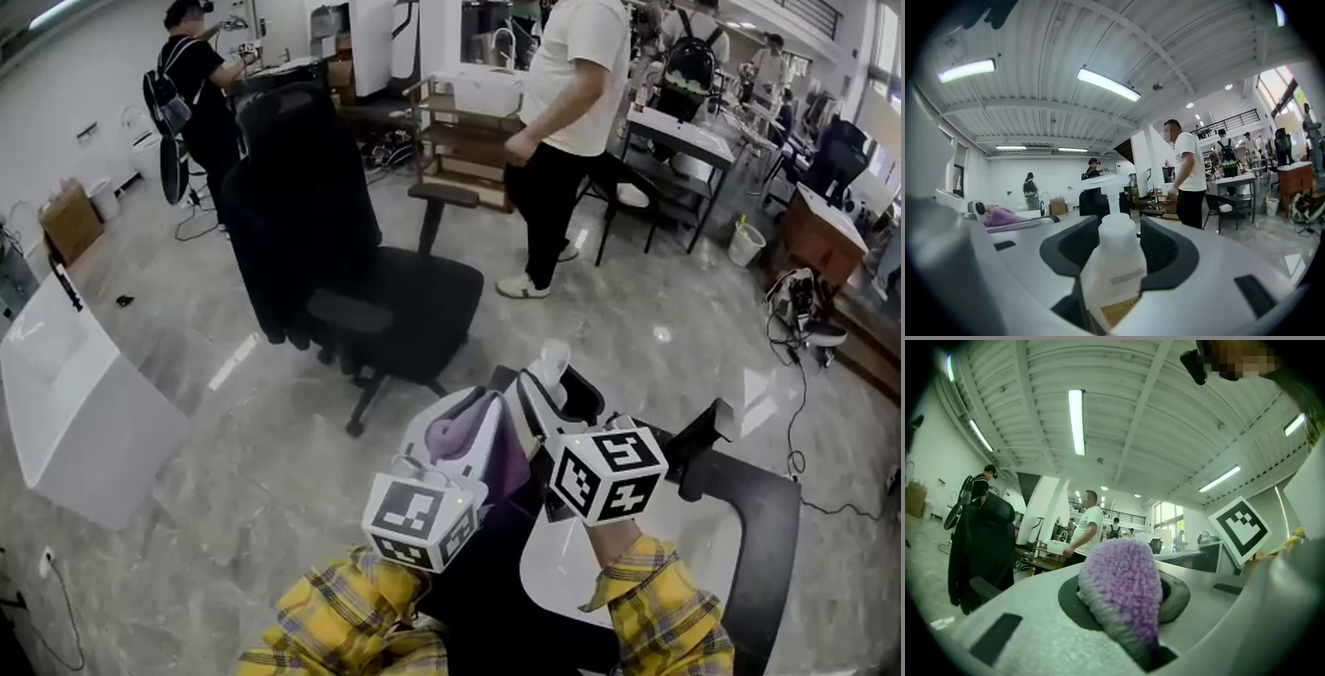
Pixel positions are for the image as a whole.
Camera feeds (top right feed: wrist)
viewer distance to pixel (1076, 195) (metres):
4.7
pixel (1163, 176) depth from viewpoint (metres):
2.7
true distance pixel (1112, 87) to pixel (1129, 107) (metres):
1.1
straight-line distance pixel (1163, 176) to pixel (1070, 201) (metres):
4.2
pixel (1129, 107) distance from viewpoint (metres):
2.4
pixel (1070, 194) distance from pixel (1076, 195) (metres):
0.3
